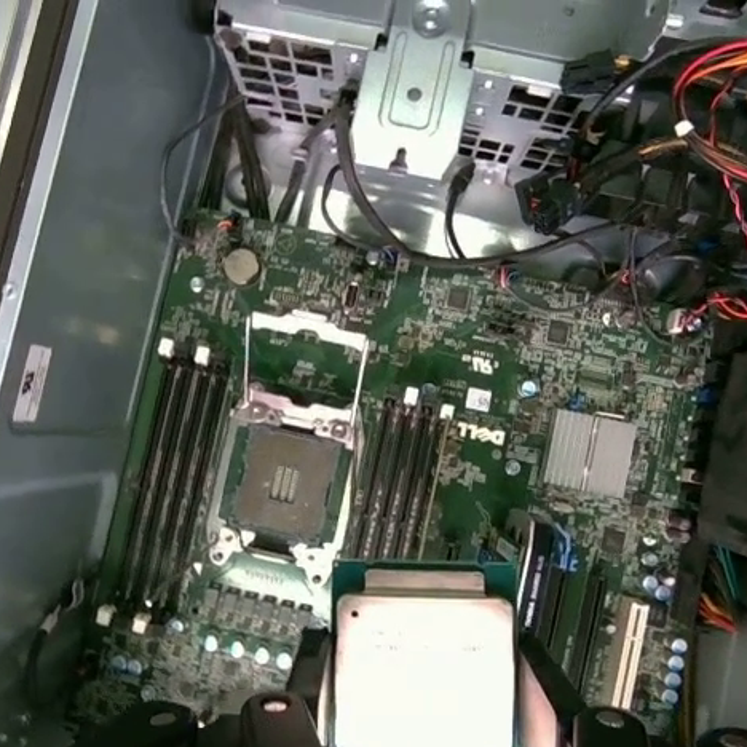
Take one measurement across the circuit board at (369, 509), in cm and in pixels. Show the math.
Actual span ≈ 30.9 cm
Edge pixels: (126, 463), (677, 568)
Span in pixels = √((677 - 126)² + (568 - 463)²) = 561 px
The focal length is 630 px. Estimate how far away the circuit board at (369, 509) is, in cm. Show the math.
Depth = focal length · actual span / span in pixels = 630 · 30.9 / 561 = 34.7 cm
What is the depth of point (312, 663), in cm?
13.2
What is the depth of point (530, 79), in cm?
27.9
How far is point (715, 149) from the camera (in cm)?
25.0
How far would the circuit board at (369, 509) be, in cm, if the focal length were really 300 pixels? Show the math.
Depth = focal length · actual span / span in pixels = 300 · 30.9 / 561 = 16.5 cm
